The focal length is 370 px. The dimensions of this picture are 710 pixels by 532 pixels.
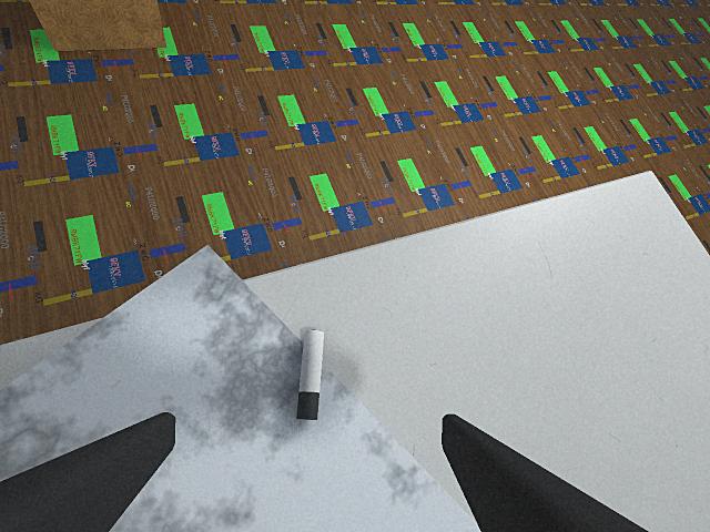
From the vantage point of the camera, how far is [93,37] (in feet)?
2.992

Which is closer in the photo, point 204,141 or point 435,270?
point 435,270

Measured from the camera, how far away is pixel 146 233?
0.812 metres

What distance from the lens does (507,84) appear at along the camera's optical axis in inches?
53.21

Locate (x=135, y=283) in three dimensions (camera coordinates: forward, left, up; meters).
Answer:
(0.768, 0.453, -0.036)

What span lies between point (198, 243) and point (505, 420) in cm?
76.9

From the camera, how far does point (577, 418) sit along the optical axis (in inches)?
9.17

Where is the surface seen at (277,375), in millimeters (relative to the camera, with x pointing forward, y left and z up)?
(194, 40, -57)

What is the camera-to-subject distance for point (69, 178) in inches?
31.88

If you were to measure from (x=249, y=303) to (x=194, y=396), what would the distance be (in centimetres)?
5.2

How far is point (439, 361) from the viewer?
22.2cm

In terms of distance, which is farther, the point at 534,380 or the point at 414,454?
the point at 534,380

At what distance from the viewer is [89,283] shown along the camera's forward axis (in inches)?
29.34

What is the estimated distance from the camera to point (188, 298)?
0.196m

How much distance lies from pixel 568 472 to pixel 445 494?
0.268 feet

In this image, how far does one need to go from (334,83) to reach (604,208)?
99.3 cm

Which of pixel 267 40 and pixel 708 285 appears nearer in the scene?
pixel 708 285
